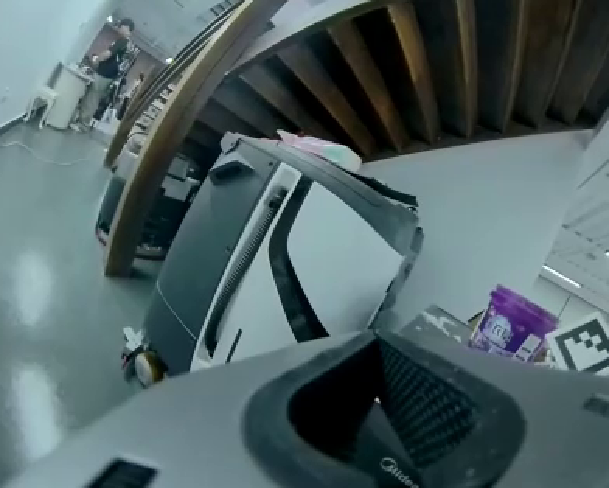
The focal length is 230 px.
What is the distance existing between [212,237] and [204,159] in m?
1.360

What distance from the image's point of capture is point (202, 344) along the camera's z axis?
2.199 feet

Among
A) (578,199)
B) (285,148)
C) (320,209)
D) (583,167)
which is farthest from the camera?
(578,199)

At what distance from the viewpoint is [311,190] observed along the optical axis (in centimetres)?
56.3

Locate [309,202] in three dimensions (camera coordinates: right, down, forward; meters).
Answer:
(0.011, -0.098, 0.564)

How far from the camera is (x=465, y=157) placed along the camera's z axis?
140.1 centimetres

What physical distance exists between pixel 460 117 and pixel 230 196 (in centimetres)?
150.5

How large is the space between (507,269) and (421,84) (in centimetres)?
134.5

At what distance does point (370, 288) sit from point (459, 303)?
1229mm

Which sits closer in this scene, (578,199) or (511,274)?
(511,274)

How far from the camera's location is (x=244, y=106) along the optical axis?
141.8 cm

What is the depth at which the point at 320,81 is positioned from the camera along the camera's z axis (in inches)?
45.98

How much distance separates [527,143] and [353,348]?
6.657 ft

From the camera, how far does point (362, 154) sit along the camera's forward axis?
1866 millimetres

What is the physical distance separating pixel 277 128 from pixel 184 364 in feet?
5.043

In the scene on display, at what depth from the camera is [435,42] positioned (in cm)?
76.7

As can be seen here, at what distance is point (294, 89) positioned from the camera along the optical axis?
4.371ft

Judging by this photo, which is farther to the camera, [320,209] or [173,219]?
[173,219]

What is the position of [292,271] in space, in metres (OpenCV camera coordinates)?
(-0.028, 0.065, 0.577)

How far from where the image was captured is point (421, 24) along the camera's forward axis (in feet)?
2.349

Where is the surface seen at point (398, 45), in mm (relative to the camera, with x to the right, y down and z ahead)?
(376, -917, 794)

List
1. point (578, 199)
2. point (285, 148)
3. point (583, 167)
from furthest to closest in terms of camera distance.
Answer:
point (578, 199)
point (583, 167)
point (285, 148)
